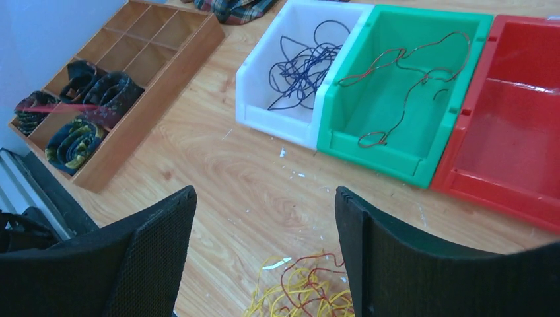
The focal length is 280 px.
As far as I can tell, the spot at (413, 92) is 0.35 m from the camera.
Between the spot at (434, 81) and the spot at (299, 166), the distance is 0.20 m.
Comparing the spot at (65, 74) and the spot at (434, 81), the smaller distance from the camera belongs to the spot at (434, 81).
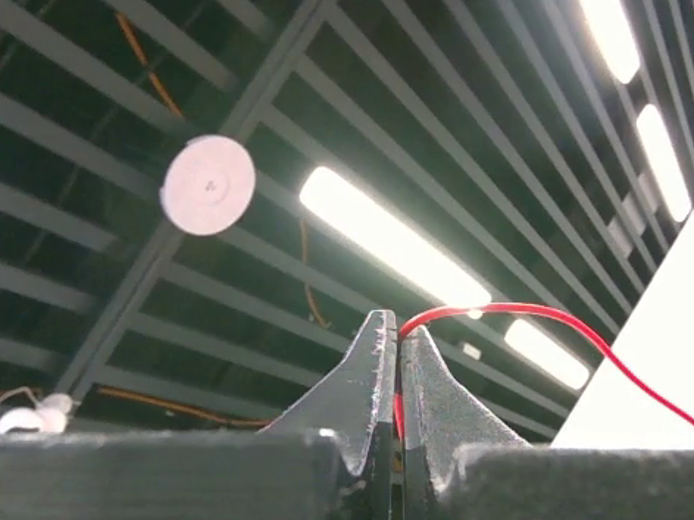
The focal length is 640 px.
As far as I can tell, the spot at (593, 244) is 3.00 m from the camera.
Between the spot at (650, 348) and the spot at (388, 168), the distance is 1.35 m.
Comparing the spot at (388, 168) and the spot at (247, 13), the smaller distance from the camera belongs to the spot at (247, 13).
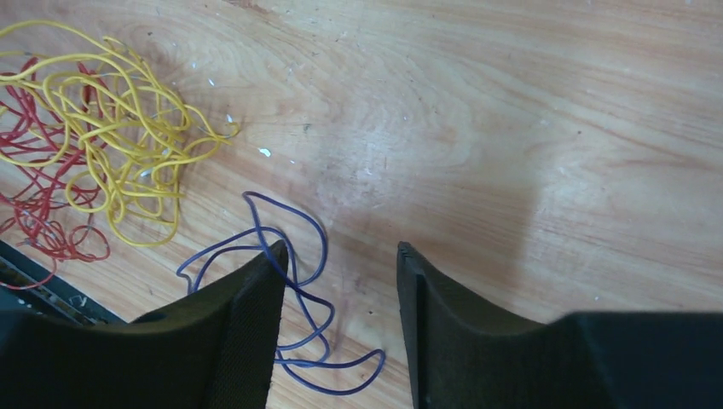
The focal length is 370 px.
As far as I can tell, the spot at (192, 323) is 0.07 m from the camera.
Between the spot at (274, 290) and the spot at (132, 134), the distance is 0.17 m.
Comparing the spot at (132, 134) and the spot at (220, 49), the smaller distance from the camera belongs to the spot at (220, 49).
